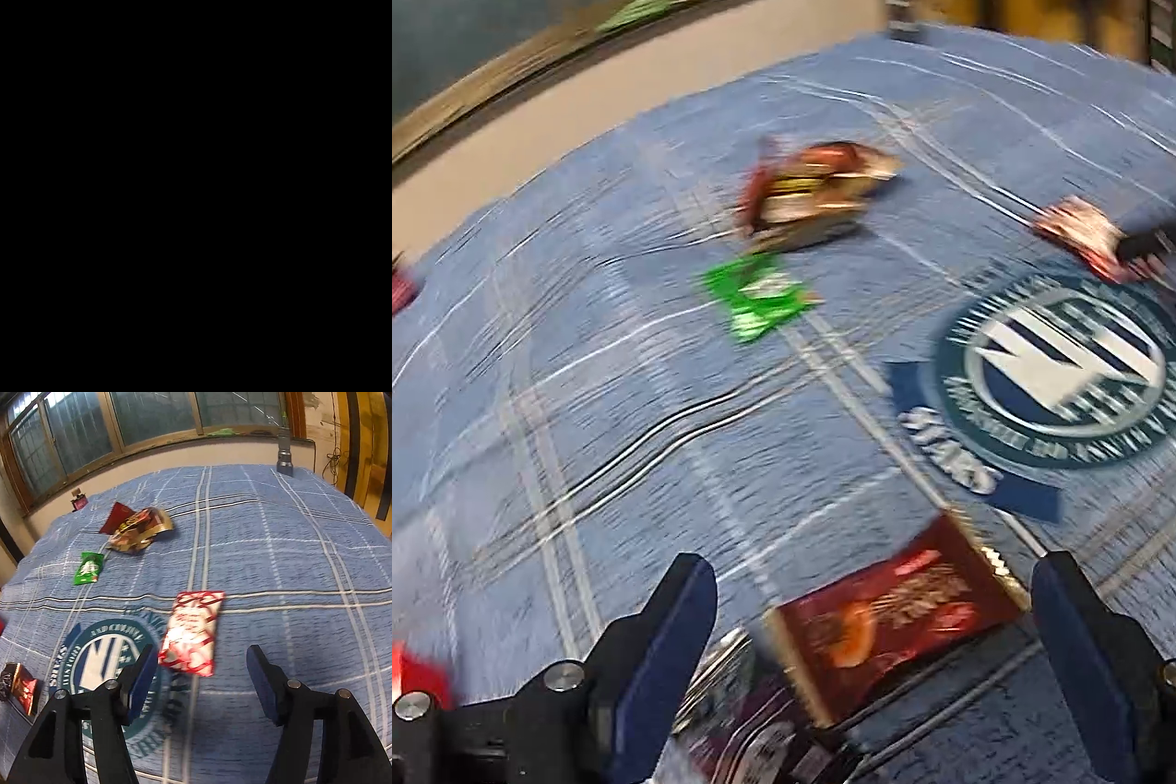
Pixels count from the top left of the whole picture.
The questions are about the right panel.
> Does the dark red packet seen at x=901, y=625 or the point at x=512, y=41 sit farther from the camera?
Between the dark red packet seen at x=901, y=625 and the point at x=512, y=41, the object deeper in the scene is the point at x=512, y=41.
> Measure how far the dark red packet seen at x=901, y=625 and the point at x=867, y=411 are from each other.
The segment joining the dark red packet seen at x=901, y=625 and the point at x=867, y=411 has a length of 99 millimetres.
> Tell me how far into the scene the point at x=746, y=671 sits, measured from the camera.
The distance from the camera to the point at x=746, y=671 comes out to 174 millimetres.
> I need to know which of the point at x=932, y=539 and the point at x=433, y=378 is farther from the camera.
Out of the point at x=932, y=539 and the point at x=433, y=378, the one further from the camera is the point at x=433, y=378.
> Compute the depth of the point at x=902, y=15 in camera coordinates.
Looking through the camera, the point at x=902, y=15 is about 584 millimetres away.
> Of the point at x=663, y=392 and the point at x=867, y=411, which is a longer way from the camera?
Between the point at x=663, y=392 and the point at x=867, y=411, the one lying at greater depth is the point at x=663, y=392.
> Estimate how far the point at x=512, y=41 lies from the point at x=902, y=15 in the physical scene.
Measured in 3D, the distance from the point at x=902, y=15 to the point at x=512, y=41 is 1102 millimetres.
